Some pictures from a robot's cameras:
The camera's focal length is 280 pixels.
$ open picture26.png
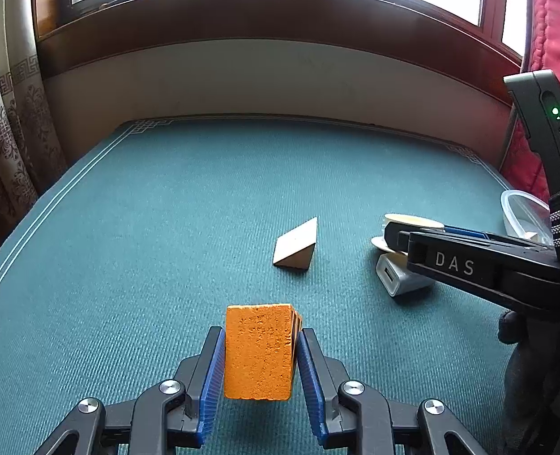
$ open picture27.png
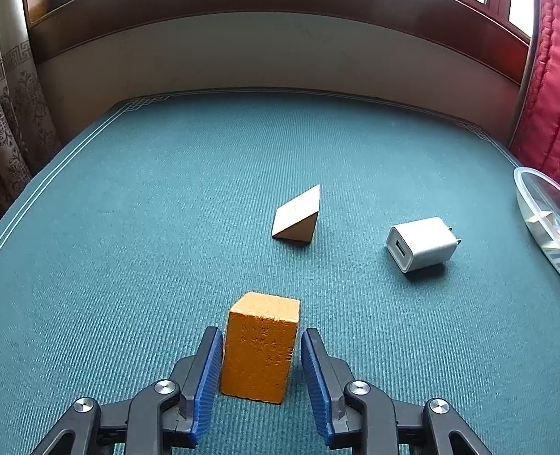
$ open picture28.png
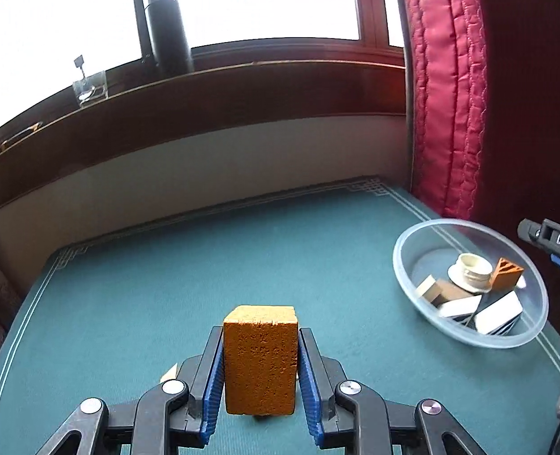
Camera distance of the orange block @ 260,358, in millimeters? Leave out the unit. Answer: 96
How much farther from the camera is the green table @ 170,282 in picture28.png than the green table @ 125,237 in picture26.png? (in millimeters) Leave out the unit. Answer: 137
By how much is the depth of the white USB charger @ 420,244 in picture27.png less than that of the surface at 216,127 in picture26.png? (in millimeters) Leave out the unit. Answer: 279
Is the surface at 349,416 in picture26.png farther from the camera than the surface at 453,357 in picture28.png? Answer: no
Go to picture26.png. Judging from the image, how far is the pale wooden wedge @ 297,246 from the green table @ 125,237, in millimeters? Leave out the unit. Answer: 152
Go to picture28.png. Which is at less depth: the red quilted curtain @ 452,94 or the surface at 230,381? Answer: surface at 230,381
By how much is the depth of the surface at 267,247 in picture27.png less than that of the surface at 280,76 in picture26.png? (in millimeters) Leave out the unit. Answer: 283
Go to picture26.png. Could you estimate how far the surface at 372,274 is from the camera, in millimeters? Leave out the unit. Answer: 205
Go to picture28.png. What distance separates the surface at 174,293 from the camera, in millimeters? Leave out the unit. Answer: 335
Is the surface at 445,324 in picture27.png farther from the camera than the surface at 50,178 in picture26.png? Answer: no
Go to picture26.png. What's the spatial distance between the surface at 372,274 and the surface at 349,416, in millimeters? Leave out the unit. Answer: 151
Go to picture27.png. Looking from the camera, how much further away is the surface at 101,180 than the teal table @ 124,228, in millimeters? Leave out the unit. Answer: 52
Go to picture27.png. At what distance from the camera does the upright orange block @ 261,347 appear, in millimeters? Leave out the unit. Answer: 110
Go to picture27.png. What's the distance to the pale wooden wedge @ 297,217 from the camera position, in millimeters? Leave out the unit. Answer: 176
